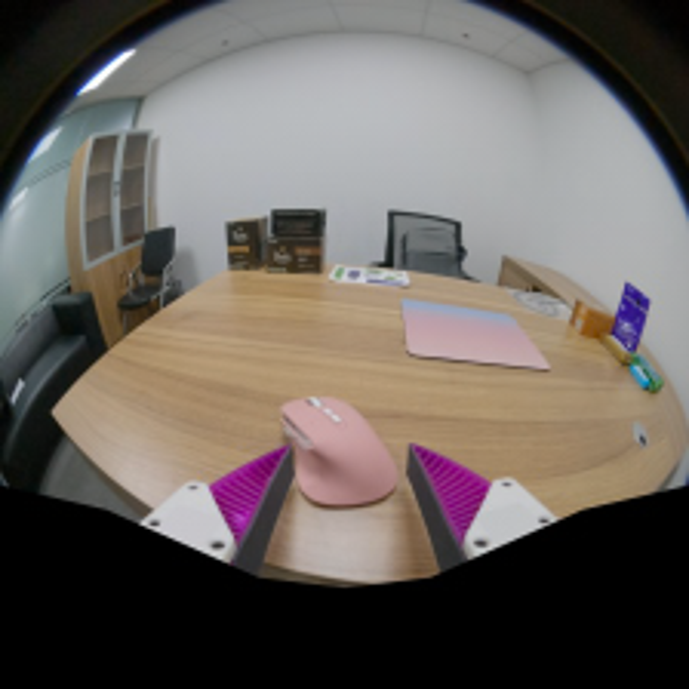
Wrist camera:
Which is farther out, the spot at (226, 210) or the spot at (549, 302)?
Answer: From the camera's viewpoint, the farther of the spot at (226, 210) and the spot at (549, 302) is the spot at (226, 210).
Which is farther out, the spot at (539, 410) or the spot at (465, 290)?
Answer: From the camera's viewpoint, the farther of the spot at (539, 410) and the spot at (465, 290) is the spot at (465, 290).
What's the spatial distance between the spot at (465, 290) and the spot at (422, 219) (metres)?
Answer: Measured in 3D, the distance from the spot at (465, 290) to the spot at (422, 219) is 0.87 metres.
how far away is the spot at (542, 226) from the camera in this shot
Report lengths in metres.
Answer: From where the picture was taken, the spot at (542, 226) is about 1.43 metres away.
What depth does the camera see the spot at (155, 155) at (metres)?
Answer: The camera sees the spot at (155, 155) at a depth of 1.44 metres.
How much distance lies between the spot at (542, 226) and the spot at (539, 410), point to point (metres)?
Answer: The spot at (542, 226) and the spot at (539, 410) are 1.93 metres apart.
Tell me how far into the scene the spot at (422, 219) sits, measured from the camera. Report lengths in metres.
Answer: The camera sees the spot at (422, 219) at a depth of 1.33 metres.
